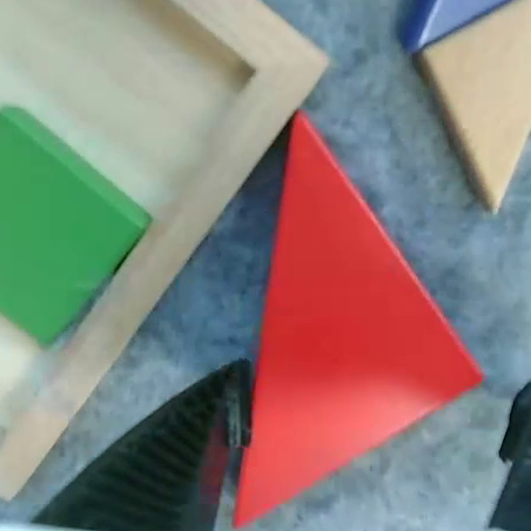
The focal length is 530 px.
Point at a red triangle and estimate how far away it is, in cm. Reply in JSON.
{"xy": [362, 357], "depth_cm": 11.2}
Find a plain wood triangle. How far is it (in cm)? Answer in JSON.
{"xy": [490, 72], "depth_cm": 9.8}
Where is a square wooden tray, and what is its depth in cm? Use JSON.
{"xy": [172, 91], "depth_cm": 10.7}
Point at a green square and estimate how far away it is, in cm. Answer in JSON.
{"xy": [28, 226], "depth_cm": 10.7}
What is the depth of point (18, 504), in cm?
13.6
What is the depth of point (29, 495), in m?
0.14
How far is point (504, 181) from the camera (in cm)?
10.3
